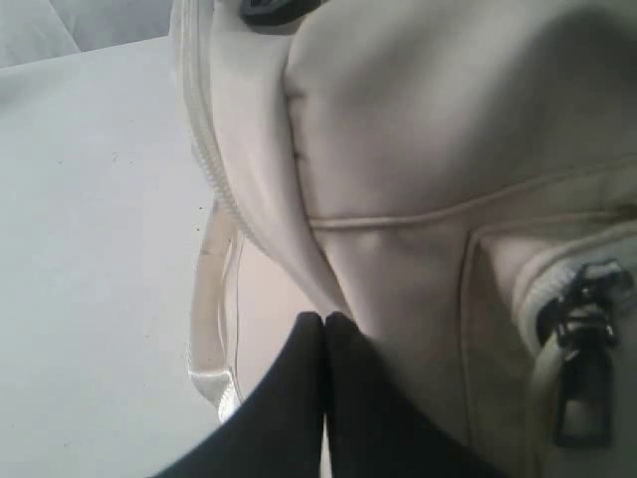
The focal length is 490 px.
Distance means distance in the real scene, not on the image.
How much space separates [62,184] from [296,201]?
0.394 metres

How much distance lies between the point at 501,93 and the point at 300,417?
69 mm

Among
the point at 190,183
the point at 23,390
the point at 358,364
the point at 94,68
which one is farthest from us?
the point at 94,68

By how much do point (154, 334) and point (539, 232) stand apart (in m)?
0.256

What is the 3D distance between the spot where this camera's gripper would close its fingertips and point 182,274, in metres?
0.231

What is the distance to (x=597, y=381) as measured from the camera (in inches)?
3.45

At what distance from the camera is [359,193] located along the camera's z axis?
101mm

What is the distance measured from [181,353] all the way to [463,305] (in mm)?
222

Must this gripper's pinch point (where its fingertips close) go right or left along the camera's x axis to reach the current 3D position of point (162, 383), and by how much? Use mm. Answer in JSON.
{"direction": "left", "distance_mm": 87}

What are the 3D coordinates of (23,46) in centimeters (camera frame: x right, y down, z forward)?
(-44.3, -25.7, 74.7)

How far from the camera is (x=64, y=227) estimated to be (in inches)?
15.29

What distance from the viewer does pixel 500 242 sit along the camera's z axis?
0.330 ft

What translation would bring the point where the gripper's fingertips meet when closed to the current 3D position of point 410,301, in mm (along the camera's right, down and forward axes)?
(18, -14, -17)

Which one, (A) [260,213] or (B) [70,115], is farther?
(B) [70,115]

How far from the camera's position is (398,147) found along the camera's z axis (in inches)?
3.88

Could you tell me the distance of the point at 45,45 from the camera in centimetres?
75.0

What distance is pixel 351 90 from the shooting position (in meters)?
0.100

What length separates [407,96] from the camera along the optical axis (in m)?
0.099

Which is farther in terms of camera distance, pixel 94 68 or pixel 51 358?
pixel 94 68

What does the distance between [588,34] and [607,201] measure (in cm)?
3.2

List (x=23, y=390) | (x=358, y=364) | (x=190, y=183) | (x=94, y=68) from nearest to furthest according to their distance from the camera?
(x=358, y=364), (x=23, y=390), (x=190, y=183), (x=94, y=68)

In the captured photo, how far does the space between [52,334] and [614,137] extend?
12.82 inches

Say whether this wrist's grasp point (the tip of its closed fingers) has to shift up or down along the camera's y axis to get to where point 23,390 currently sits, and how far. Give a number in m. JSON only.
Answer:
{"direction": "down", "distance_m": 0.069}

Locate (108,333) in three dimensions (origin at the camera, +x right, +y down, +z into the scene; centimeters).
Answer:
(-12.9, 7.2, 30.7)

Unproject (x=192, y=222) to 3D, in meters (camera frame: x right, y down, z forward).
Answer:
(-0.093, 0.004, 0.367)

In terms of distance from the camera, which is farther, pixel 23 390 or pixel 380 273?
pixel 23 390

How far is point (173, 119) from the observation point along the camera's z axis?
48.1 centimetres
